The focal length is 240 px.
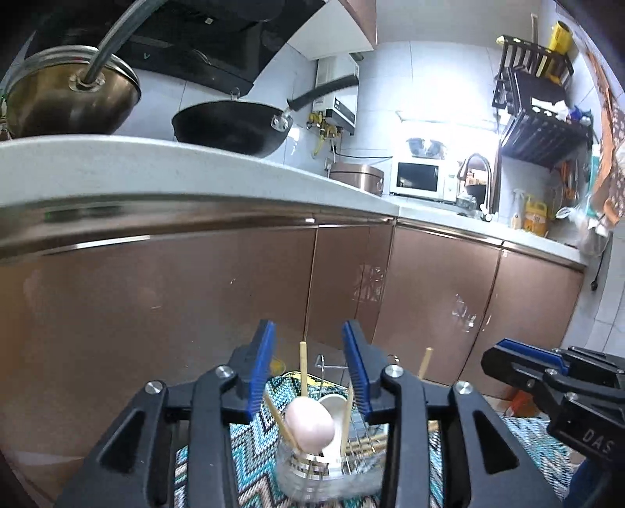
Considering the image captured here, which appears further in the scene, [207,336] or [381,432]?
[207,336]

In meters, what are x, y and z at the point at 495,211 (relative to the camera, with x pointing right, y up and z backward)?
(1.082, 0.300, -1.063)

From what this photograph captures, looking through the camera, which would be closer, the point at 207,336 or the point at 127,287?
the point at 127,287

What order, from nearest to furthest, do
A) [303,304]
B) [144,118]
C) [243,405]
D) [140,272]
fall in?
[243,405], [140,272], [303,304], [144,118]

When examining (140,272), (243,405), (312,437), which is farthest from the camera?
(140,272)

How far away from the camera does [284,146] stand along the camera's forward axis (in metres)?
1.102

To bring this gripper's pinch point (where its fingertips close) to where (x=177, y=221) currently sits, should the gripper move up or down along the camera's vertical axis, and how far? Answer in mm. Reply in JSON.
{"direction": "up", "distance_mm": 73}

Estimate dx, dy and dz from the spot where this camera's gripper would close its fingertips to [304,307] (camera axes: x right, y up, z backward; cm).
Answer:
(-0.9, -4.5, -29.8)

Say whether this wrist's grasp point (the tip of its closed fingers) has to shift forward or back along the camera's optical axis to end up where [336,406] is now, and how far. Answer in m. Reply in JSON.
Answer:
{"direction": "forward", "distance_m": 0.065}

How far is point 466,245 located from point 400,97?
1.169 m

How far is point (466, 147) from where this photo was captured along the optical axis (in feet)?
3.673

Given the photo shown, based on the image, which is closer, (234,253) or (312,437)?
(312,437)

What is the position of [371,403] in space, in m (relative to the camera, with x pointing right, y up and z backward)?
(0.021, -0.047, -0.069)

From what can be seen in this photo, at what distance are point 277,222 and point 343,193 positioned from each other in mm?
186

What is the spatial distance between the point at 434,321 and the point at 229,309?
0.871m

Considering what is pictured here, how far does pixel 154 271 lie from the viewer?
0.182 metres

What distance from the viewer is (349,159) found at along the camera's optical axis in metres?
1.503

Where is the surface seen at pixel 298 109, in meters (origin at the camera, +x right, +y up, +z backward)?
(-0.024, 0.346, -0.460)

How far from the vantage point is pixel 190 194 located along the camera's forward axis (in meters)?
0.193

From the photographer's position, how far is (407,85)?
121.0cm

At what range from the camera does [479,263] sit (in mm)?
741

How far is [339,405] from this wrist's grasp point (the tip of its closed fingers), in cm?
12.2

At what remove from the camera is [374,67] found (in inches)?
50.55

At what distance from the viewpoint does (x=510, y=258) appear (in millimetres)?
665

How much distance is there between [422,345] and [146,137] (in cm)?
129.9

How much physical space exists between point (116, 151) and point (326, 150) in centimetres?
145.1

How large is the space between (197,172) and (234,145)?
35.8 centimetres
